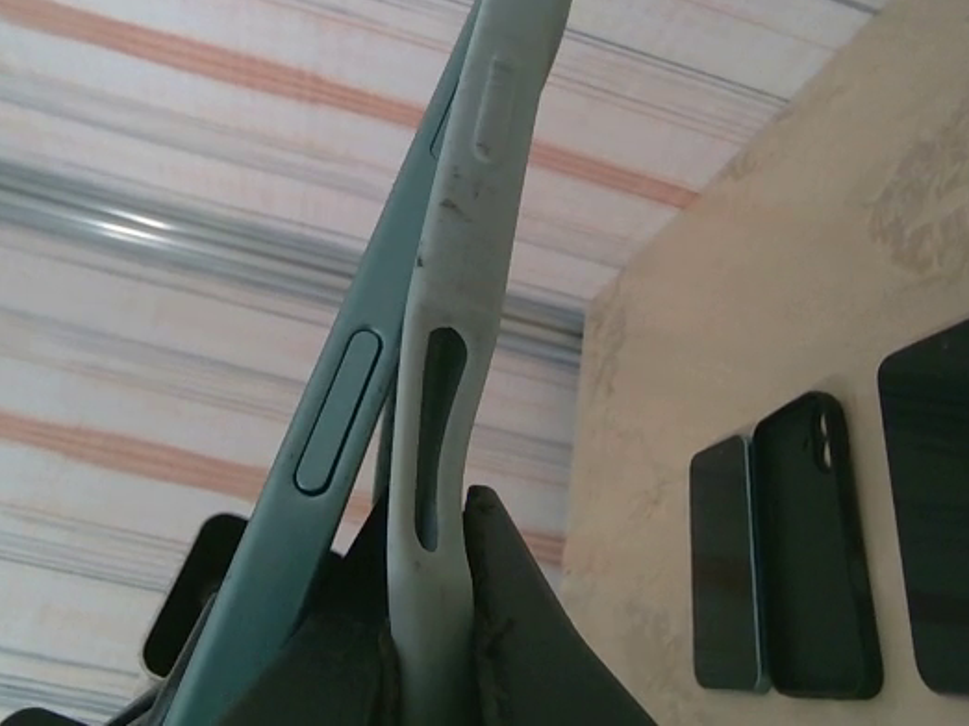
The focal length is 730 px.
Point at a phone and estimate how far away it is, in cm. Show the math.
Position in the image: (727, 613)
Endpoints: (713, 445), (732, 689)
Size in the image = sqrt((732 - 713)^2 + (689 - 445)^2) = 245 px
Actual size ≈ 14.5 cm
Depth = focal length * actual size / size in the image = 730 * 14.5 / 245 = 43.2 cm
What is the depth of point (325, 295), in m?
0.869
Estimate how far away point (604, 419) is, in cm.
72.0
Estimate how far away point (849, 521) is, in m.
0.362
